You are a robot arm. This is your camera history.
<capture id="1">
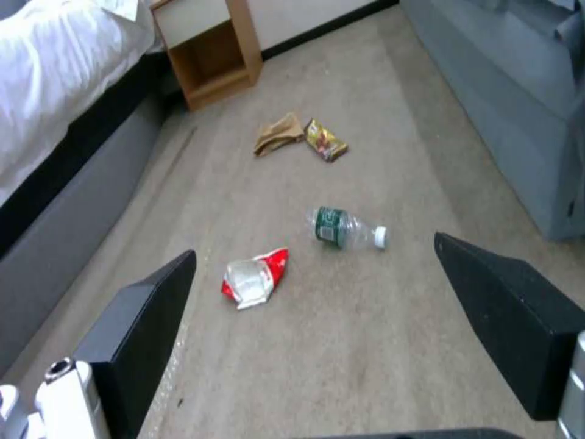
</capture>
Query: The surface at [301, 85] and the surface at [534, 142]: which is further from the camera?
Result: Between the surface at [301, 85] and the surface at [534, 142], the more distant from the lens is the surface at [301, 85].
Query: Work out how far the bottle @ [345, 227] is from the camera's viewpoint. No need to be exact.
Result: The bottle @ [345, 227] lies at roughly 642 millimeters from the camera.
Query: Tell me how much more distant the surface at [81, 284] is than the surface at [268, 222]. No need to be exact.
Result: The surface at [81, 284] is farther from the camera than the surface at [268, 222] by 140 millimeters.
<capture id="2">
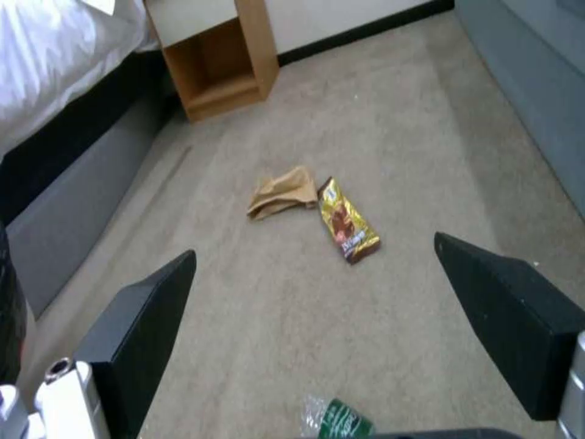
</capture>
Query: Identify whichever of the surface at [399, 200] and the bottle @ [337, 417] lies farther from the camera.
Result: Comparing the surface at [399, 200] with the bottle @ [337, 417], the object at greater depth is the surface at [399, 200].
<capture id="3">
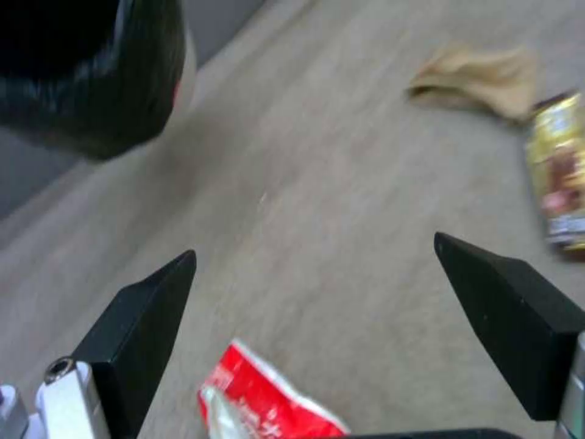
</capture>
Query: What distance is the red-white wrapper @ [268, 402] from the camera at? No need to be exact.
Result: From where the picture was taken, the red-white wrapper @ [268, 402] is about 305 millimeters away.
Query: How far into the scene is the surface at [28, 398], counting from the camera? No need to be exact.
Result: Seen from the camera, the surface at [28, 398] lies at a depth of 408 millimeters.
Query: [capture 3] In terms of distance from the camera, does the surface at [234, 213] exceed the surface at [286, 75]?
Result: No
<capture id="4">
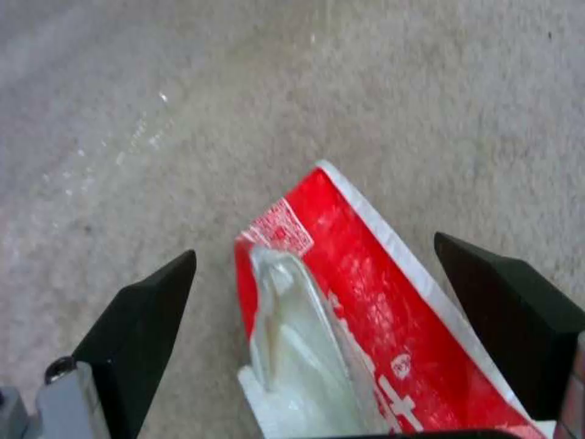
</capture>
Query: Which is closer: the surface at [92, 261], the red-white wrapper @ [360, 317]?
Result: Measured from the camera, the closer of the surface at [92, 261] and the red-white wrapper @ [360, 317] is the red-white wrapper @ [360, 317].
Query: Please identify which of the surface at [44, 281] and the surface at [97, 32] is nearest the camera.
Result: From the camera's viewpoint, the closer of the surface at [44, 281] and the surface at [97, 32] is the surface at [44, 281].
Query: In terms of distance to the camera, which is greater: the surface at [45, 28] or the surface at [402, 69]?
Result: Of the surface at [45, 28] and the surface at [402, 69], the one farther from the camera is the surface at [45, 28].
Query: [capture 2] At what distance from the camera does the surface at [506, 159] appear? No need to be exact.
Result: The range from the camera to the surface at [506, 159] is 638 millimeters.
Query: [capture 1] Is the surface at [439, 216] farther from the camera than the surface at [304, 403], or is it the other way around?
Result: Out of the surface at [439, 216] and the surface at [304, 403], the one further from the camera is the surface at [439, 216].
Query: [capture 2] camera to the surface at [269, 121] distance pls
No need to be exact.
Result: The picture puts the surface at [269, 121] at a depth of 1174 millimeters.
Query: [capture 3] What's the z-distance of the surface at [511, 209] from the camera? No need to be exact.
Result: The surface at [511, 209] lies at roughly 375 millimeters from the camera.
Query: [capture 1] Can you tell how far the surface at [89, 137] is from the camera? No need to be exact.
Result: From where the picture was taken, the surface at [89, 137] is about 1134 millimeters away.
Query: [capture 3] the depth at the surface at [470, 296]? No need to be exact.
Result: The surface at [470, 296] lies at roughly 107 millimeters from the camera.
